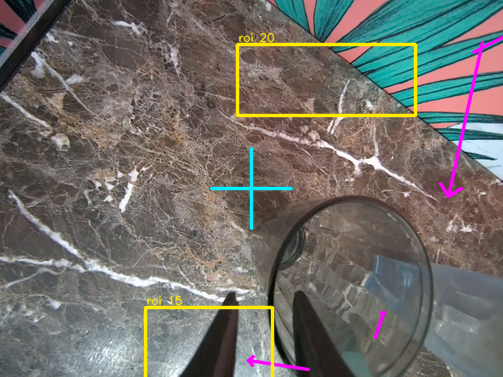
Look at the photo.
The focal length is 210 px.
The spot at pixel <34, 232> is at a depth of 19.9 centimetres.
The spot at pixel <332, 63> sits 25.0 centimetres from the camera.
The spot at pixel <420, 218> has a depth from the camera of 26.1 centimetres.
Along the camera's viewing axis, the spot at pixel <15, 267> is 19.7 centimetres out.
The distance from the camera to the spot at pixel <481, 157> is 28.7 centimetres.
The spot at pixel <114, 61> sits 21.4 centimetres from the camera.
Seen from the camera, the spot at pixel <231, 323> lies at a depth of 7.7 centimetres.
